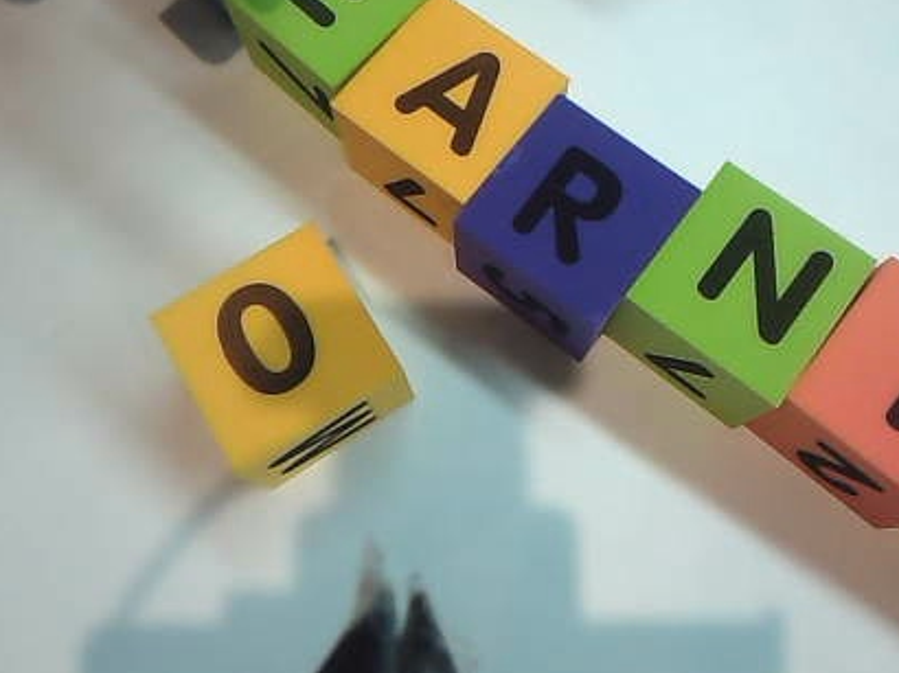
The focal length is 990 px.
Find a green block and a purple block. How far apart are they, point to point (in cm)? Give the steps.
Green block: at (733, 308), depth ~ 24.0 cm
Purple block: at (562, 226), depth ~ 24.9 cm
Offset across the image ~ 4.5 cm
Depth offset = 24.9 - 24.0 = 0.9 cm
Straight-line distance = sqrt(offset across the image**2 + depth offset**2) = sqrt(4.5**2 + 0.9**2) = 4.6 cm
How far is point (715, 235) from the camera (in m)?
0.246
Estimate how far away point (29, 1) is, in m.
0.342
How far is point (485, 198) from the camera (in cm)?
25.3
